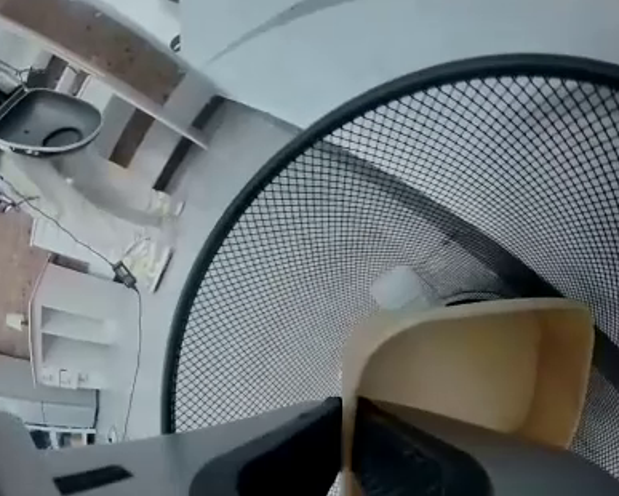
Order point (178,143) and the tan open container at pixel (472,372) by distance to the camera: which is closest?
The tan open container at pixel (472,372).
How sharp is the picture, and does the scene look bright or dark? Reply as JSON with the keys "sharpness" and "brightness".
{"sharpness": "somewhat soft", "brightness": "bright"}
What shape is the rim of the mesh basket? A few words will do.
Round, like a circle
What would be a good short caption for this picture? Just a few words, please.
Gripper holding a container over a mesh bin
